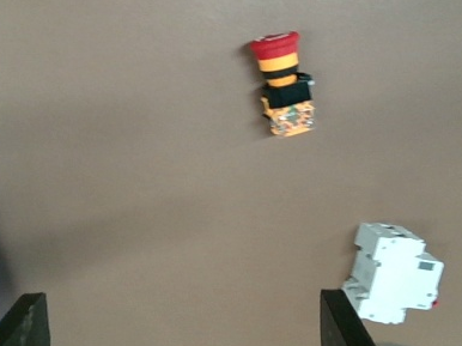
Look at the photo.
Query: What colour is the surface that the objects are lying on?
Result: Brownish grey
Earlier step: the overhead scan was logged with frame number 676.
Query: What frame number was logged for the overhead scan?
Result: Frame 676
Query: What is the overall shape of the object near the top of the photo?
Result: It is roughly cylindrical, with bands and a wider end.
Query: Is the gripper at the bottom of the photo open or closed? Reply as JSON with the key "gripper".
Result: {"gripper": "open"}
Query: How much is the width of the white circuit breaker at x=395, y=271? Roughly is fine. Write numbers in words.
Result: Seven centimetres.
